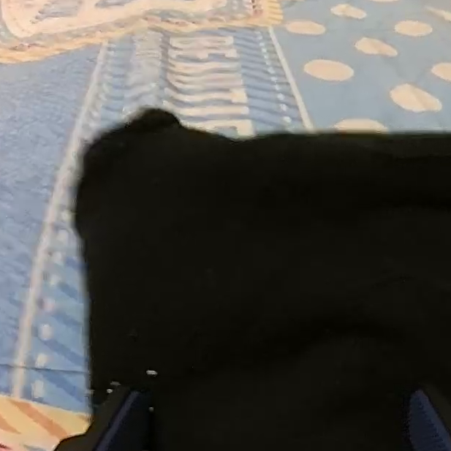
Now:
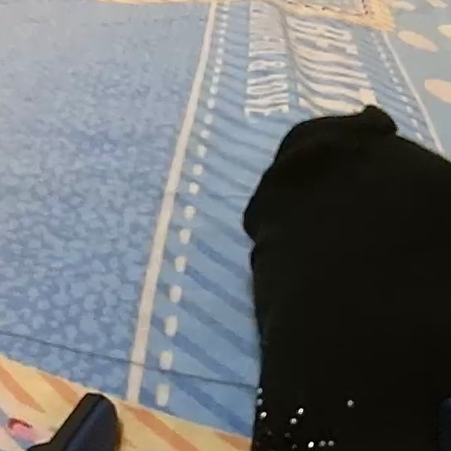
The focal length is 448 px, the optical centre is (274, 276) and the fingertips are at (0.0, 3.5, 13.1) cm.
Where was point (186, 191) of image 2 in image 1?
[60, 219]
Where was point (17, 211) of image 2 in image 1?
out of view
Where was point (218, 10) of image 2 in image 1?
[107, 48]
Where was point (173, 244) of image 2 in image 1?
[48, 265]
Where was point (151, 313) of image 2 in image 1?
[31, 325]
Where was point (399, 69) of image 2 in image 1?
[279, 60]
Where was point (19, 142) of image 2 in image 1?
out of view
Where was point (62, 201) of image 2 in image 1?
out of view
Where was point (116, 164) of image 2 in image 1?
[9, 208]
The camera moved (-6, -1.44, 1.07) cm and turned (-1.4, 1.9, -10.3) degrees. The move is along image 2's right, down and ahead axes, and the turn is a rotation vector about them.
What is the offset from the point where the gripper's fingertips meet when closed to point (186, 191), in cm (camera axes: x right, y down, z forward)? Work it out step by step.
In image 1: (60, 219)
Lens distortion: too large to triangulate
Estimated depth ≈ 16.5 cm
Right of the camera = (x − centre x) × depth / focal length = (186 − 274) × 16.5 / 448 = -3.2 cm
Down from the camera = (y − centre y) × depth / focal length = (191 − 276) × 16.5 / 448 = -3.1 cm
From the fingertips = (right, down, depth) − fingertips = (-3.2, -3.1, 16.5) − (0.0, 3.5, 13.1) = (-3.2, -6.6, 3.4) cm
Would the fingertips close on that exact spot? no
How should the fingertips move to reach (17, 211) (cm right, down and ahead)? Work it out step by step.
In image 1: out of view, so can't triangulate
Estimated depth ≈ 14.8 cm
Right of the camera ≈ -9.7 cm
Down from the camera ≈ -2.5 cm
From the fingertips = (right, down, depth) − fingertips = (-9.7, -2.5, 14.8) − (0.0, 3.5, 13.1) = (-9.7, -6.0, 1.7) cm
Would the fingertips close on that exact spot? no
